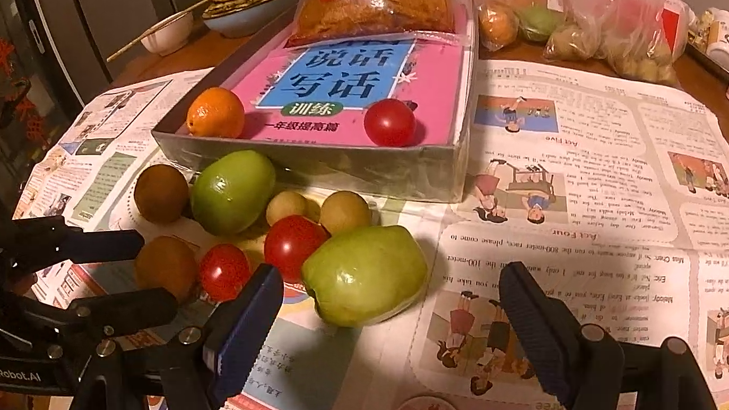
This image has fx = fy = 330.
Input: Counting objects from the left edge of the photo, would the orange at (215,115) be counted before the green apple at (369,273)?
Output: yes
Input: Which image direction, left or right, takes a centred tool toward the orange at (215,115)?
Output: left
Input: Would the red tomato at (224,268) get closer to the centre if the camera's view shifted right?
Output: no
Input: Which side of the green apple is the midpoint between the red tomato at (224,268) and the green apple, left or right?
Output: left
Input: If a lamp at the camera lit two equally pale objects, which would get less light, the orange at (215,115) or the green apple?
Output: the orange
